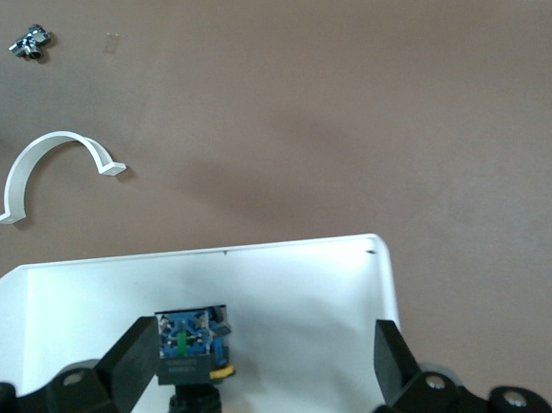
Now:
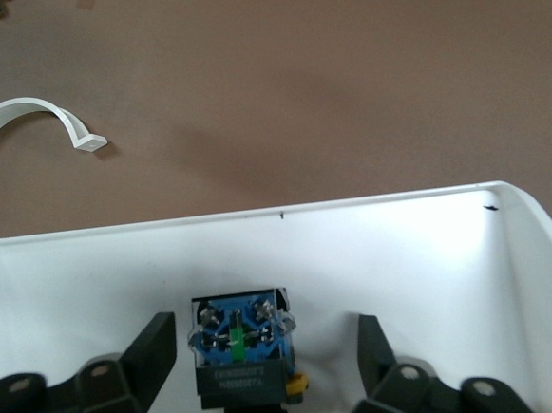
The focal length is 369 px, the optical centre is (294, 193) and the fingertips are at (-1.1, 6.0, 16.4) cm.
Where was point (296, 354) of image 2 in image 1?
[231, 350]
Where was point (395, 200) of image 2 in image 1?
[303, 245]
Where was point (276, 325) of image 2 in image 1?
[206, 332]
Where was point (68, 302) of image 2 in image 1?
[83, 310]
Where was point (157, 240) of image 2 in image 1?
[140, 268]
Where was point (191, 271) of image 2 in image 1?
[163, 289]
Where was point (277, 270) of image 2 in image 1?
[221, 291]
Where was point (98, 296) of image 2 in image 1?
[101, 306]
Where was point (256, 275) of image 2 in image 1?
[207, 295]
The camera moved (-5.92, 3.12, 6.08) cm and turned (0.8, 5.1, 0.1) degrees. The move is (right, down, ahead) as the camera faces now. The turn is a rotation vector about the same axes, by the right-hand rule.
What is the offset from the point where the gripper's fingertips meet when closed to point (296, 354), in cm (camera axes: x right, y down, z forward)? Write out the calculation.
In image 1: (231, 350)
Lens distortion: small
Without the rotation = (231, 350) rotated by (-0.8, -5.1, -0.1) degrees = (196, 359)
Shift in x = 196 - 296 = -100 px
Pixels from centre = 196 - 294 = -98 px
Depth = (focal length * move right - pixels from centre * move ahead) / shift = (369 * (-5.92) - (-98) * 6.08) / (-100) = (-2184.48 - (-595.84)) / (-100) = -1588.64 / (-100) = 15.9 cm
Right of the camera = (x - centre x) * depth / focal length = (296 - 294) * 15.9 / 369 = 0.1 cm
Down from the camera = (y - centre y) * depth / focal length = (354 - 193) * 15.9 / 369 = 6.9 cm
Offset = (right, down, depth) - fingertips = (0.1, 6.9, 15.9) - (-1.1, 6.0, 16.4) = (1.2, 0.9, -0.5) cm
Between the fingers? yes
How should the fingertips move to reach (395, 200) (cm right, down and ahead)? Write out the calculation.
In image 1: (303, 245)
Lens distortion: small
Without the rotation = (303, 245) rotated by (-0.8, -5.1, -0.1) degrees = (270, 250)
Shift in x = 270 - 395 = -125 px
Pixels from centre = 270 - 294 = -24 px
Depth = (focal length * move right - pixels from centre * move ahead) / shift = (369 * (-5.92) - (-24) * 6.08) / (-125) = (-2184.48 - (-145.92)) / (-125) = -2038.56 / (-125) = 16.3 cm
Right of the camera = (x - centre x) * depth / focal length = (395 - 294) * 16.3 / 369 = 4.5 cm
Down from the camera = (y - centre y) * depth / focal length = (200 - 193) * 16.3 / 369 = 0.3 cm
Offset = (right, down, depth) - fingertips = (4.5, 0.3, 16.3) - (-1.1, 6.0, 16.4) = (5.6, -5.7, -0.1) cm
Between the fingers? no
